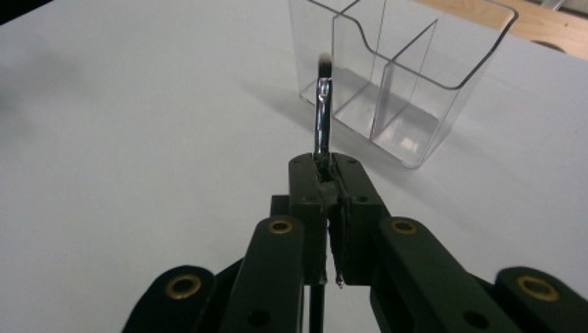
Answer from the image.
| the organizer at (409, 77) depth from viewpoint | 0.172 m |
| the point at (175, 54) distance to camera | 0.334 m |
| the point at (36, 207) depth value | 0.247 m |
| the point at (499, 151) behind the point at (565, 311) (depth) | 0.186 m |
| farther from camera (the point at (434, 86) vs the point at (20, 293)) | the point at (20, 293) |
